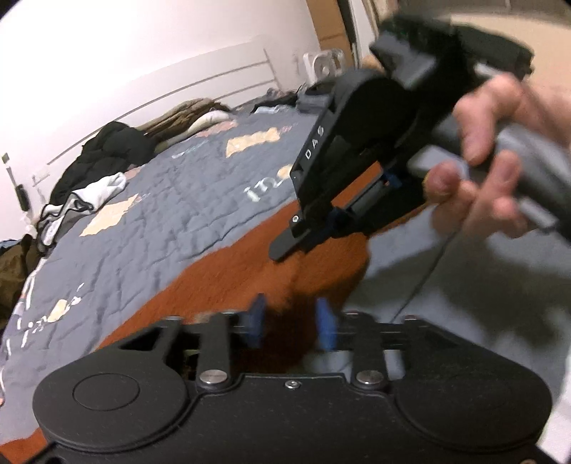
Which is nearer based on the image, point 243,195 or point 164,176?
point 243,195

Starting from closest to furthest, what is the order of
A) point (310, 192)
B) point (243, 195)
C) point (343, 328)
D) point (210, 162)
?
point (343, 328)
point (310, 192)
point (243, 195)
point (210, 162)

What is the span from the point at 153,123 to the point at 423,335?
4.915 ft

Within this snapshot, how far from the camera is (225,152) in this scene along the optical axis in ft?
2.666

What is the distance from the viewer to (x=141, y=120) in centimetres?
136.6

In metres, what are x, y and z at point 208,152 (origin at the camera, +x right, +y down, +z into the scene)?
(-0.291, -0.286, 0.872)

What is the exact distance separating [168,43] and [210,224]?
1.662 metres

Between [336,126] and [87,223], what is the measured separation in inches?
34.32

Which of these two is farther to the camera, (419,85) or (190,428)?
(419,85)

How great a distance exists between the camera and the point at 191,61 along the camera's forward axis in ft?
4.630

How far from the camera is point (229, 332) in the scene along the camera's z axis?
0.085 meters

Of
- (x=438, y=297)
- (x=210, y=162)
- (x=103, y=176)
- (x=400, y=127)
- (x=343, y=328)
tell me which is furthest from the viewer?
(x=103, y=176)

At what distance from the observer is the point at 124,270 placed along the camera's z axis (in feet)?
1.240

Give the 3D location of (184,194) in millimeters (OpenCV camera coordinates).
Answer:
(-254, -96, 590)

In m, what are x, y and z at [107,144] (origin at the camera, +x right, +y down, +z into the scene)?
(-0.961, -0.470, 1.085)

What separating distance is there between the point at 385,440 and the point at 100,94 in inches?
74.97

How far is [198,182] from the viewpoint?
62.8 cm

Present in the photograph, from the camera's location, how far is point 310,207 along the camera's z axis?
15.5 cm

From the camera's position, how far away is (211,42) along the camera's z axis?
1440mm

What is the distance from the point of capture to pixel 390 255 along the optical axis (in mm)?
262

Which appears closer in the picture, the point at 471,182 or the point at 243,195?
the point at 471,182

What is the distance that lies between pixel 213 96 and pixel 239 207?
1493 mm

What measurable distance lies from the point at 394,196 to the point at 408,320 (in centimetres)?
9.4
